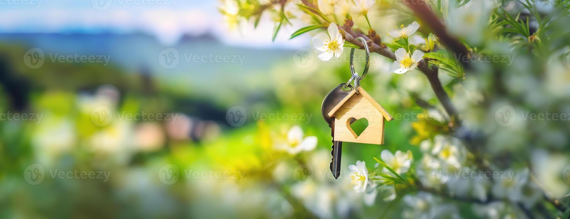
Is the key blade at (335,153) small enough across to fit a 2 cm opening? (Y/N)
Y.
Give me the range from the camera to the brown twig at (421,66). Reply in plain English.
In this image, the depth of the brown twig at (421,66) is roughly 24.0 cm.
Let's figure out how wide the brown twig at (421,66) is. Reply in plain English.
The real width of the brown twig at (421,66) is roughly 0.6 cm.
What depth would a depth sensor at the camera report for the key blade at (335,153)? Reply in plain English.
The z-distance from the camera to the key blade at (335,153) is 25.8 cm.
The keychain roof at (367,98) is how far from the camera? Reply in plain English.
In this image, the depth of the keychain roof at (367,98) is roughly 24.1 cm.
